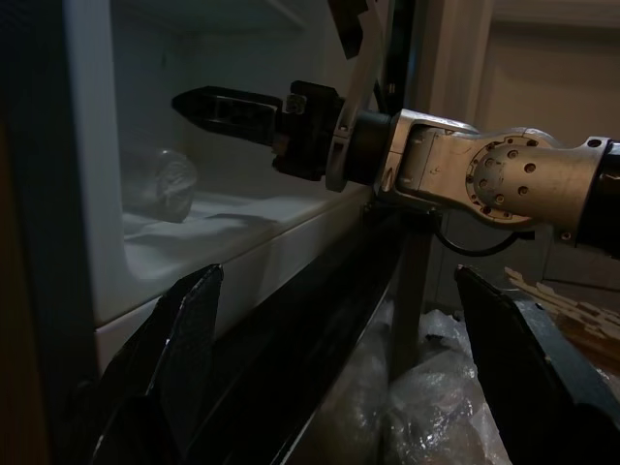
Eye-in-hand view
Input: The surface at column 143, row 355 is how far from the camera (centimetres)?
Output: 7.0 cm.
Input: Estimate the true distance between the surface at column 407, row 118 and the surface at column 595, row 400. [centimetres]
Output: Looks like 18.5 cm.
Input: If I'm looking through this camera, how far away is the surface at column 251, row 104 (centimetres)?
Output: 26.8 cm, roughly.
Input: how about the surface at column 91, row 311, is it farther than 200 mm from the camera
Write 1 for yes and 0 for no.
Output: 0
